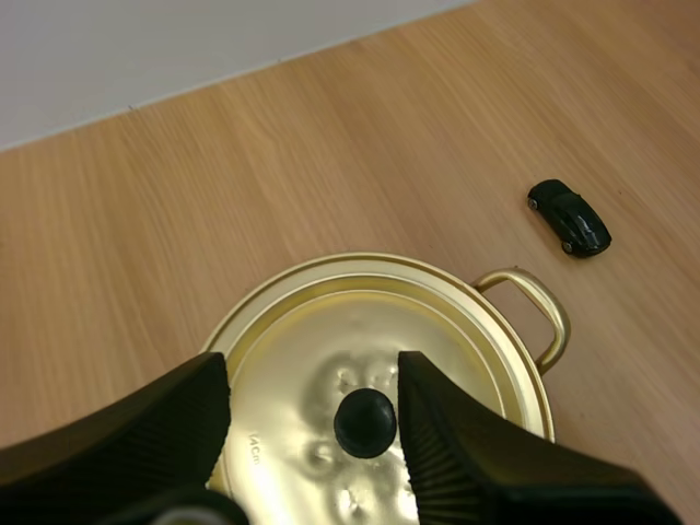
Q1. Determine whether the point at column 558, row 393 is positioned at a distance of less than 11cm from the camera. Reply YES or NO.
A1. NO

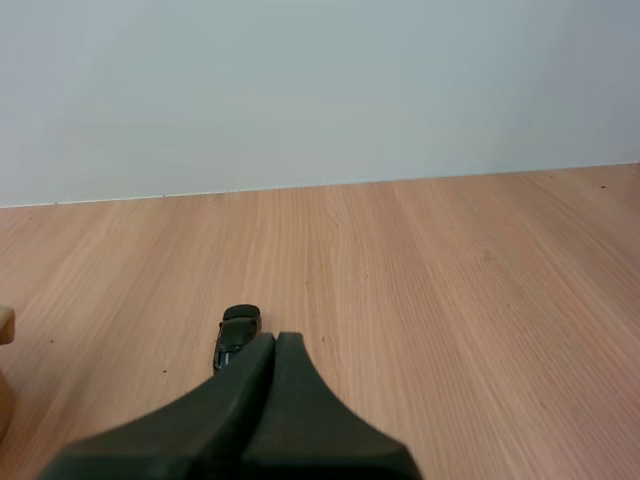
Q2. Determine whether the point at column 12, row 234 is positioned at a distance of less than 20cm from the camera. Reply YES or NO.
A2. NO

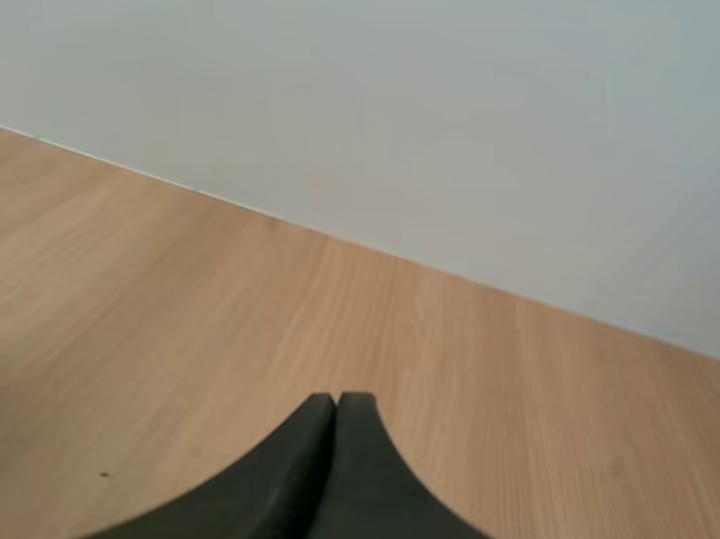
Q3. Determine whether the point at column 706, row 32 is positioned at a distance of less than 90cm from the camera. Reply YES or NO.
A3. YES

